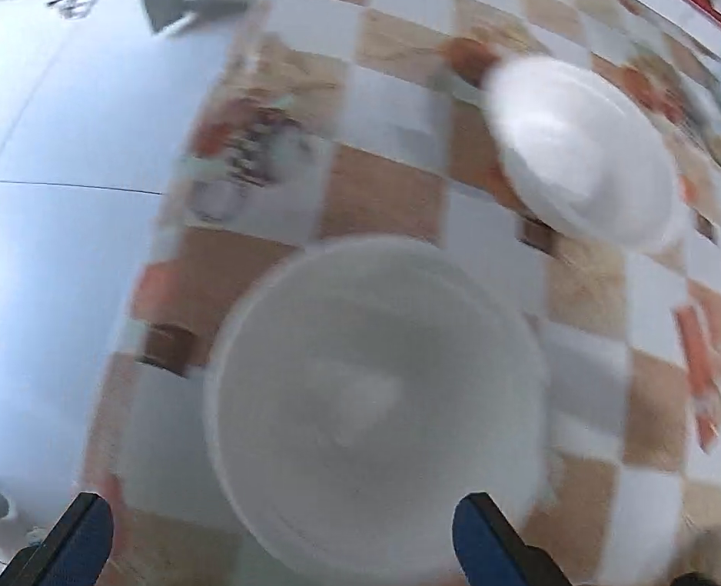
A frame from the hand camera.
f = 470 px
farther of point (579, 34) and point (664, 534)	point (579, 34)
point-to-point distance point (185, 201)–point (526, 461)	20 cm
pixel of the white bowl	(374, 409)
